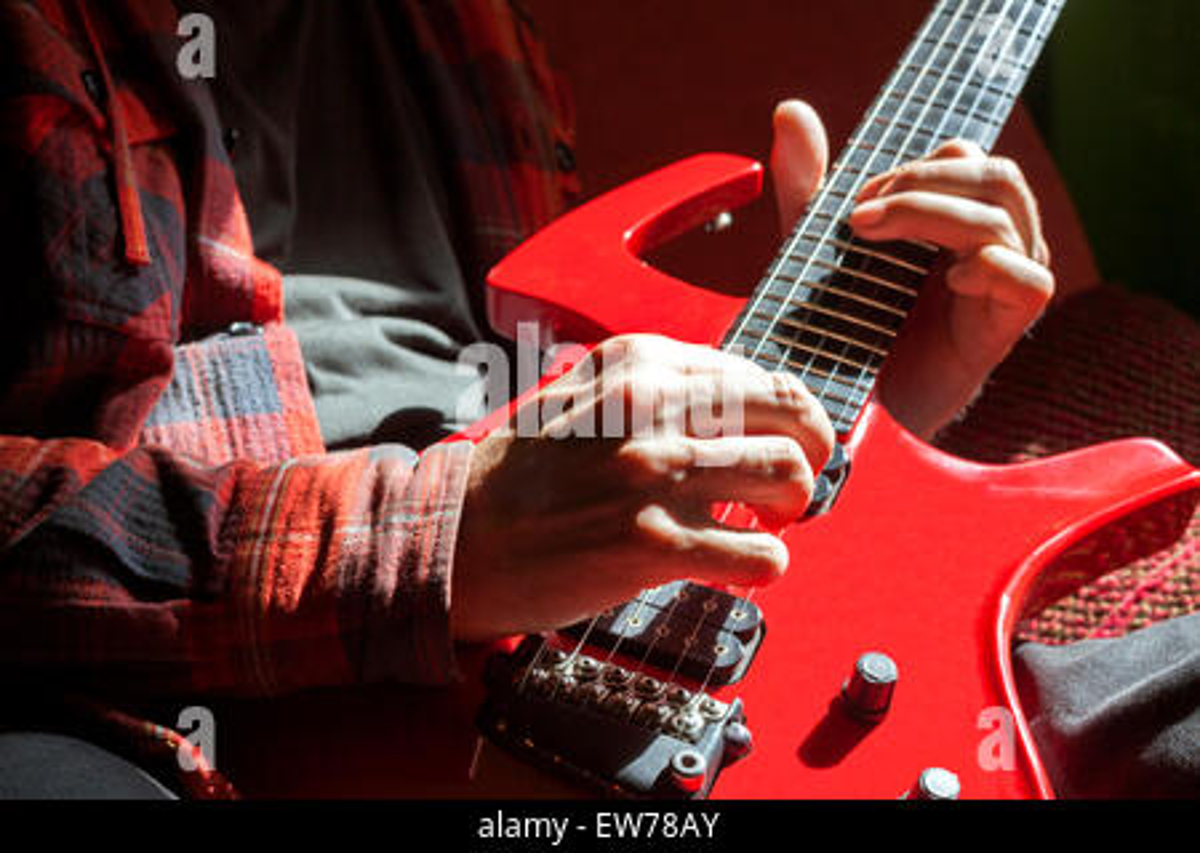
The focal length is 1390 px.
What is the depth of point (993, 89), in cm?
64.0
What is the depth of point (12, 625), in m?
0.421
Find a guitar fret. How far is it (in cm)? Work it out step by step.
Pixel: (841, 291)
Edge pixels: (777, 275), (905, 313)
Span in the image = sqrt((905 - 777)^2 + (313 - 275)^2) = 134 px
Real span: about 5.4 cm
Distance = focal length * real span / span in the image = 1390 * 5.4 / 134 = 56.0 cm
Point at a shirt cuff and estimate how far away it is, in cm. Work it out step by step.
Pixel: (417, 574)
Edge pixels: (401, 681), (438, 446)
Span in the image = sqrt((438 - 401)^2 + (681 - 446)^2) = 238 px
Real span: about 7.3 cm
Distance = focal length * real span / span in the image = 1390 * 7.3 / 238 = 42.6 cm
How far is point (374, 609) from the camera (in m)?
0.426
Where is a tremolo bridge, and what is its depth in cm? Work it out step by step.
Pixel: (630, 694)
Edge pixels: (484, 734), (753, 657)
Span in the image = sqrt((753 - 484)^2 + (734 - 657)^2) = 280 px
Real span: about 8.9 cm
Distance = focal length * real span / span in the image = 1390 * 8.9 / 280 = 44.2 cm
